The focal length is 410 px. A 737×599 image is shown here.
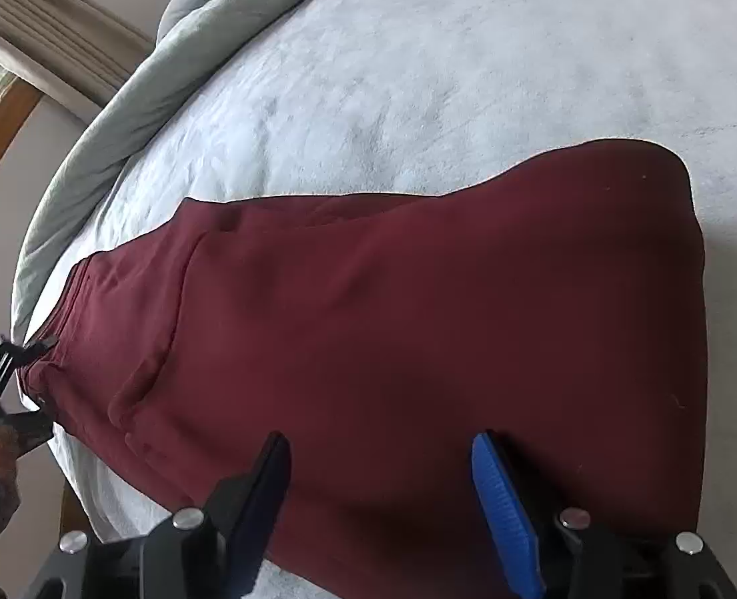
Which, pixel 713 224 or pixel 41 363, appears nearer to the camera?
pixel 713 224

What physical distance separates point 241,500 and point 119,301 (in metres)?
0.308

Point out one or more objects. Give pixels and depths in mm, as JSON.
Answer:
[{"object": "white fuzzy bed cover", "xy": [580, 36], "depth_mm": 217}]

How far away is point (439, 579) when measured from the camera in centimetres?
10.8

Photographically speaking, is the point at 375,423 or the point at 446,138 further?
the point at 446,138

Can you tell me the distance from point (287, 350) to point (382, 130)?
6.84 inches

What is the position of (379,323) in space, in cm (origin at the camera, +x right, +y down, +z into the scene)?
(0.4, 0.9, 15.8)

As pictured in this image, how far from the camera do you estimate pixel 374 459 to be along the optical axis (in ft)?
0.451

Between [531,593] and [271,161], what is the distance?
0.351 m

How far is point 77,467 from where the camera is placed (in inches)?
12.07

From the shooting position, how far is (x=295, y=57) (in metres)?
0.451

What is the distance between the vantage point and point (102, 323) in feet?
1.068

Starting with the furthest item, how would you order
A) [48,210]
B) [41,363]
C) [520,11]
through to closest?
1. [48,210]
2. [41,363]
3. [520,11]

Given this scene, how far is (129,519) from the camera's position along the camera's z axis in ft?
0.800

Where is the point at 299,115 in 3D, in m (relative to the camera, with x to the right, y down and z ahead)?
(-0.065, -0.172, 0.355)

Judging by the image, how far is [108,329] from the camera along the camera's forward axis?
0.310 metres

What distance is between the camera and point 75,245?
0.591 meters

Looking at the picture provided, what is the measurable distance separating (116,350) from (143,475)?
11.8 cm
